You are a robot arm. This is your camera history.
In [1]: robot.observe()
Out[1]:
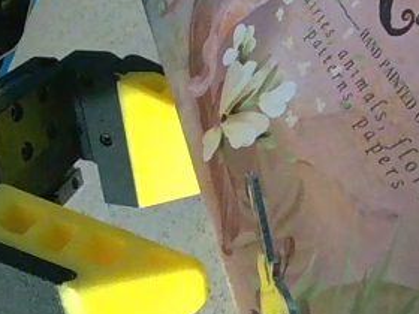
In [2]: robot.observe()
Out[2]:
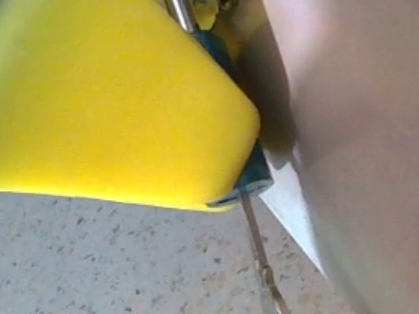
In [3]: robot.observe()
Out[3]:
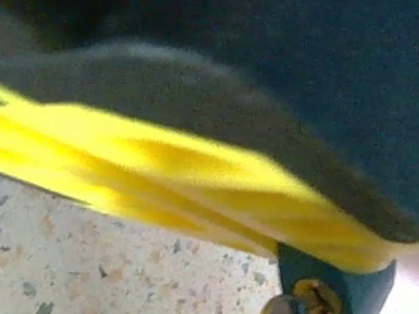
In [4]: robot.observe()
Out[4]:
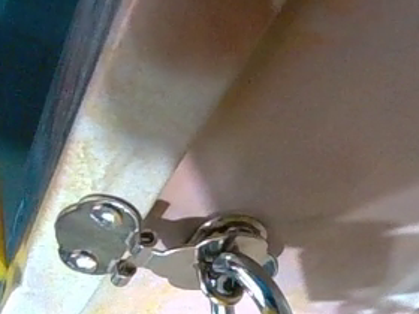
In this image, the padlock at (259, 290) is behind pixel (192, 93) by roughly 2.3 centimeters.
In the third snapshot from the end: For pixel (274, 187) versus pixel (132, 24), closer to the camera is pixel (132, 24).
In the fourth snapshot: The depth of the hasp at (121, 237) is 9.6 centimeters.
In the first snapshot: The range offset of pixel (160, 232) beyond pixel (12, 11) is 13.5 centimeters.
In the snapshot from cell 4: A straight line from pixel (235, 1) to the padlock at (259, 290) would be 5.1 centimeters long.
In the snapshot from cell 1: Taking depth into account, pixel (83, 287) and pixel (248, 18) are 7.7 centimeters apart.
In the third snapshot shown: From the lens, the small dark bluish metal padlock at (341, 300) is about 8.4 centimeters away.
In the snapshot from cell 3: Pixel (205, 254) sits 15.7 centimeters from the camera.
